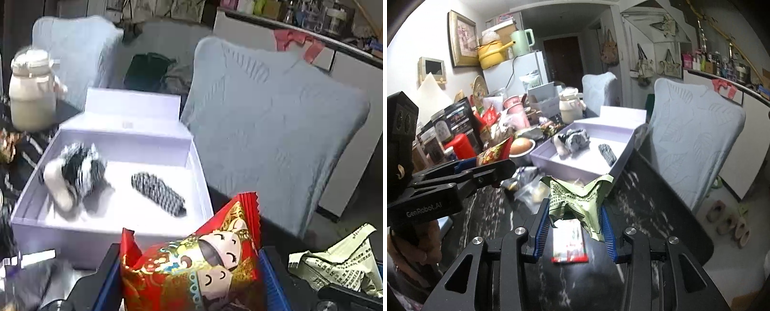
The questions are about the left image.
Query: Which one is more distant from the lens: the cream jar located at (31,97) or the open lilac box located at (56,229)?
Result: The cream jar.
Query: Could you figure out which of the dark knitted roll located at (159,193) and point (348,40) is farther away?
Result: Point (348,40).
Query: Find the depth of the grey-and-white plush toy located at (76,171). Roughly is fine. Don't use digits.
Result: Thirty-five centimetres.
